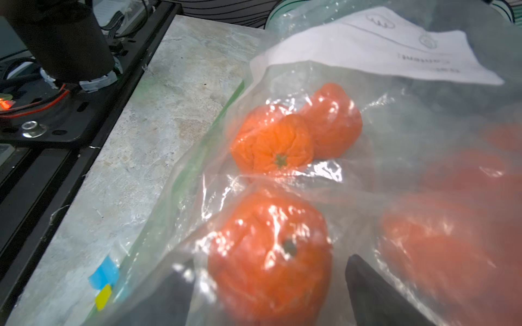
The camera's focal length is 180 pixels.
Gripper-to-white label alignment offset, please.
6.8 cm to the right, 9.9 cm up.
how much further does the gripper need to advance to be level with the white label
7.7 cm.
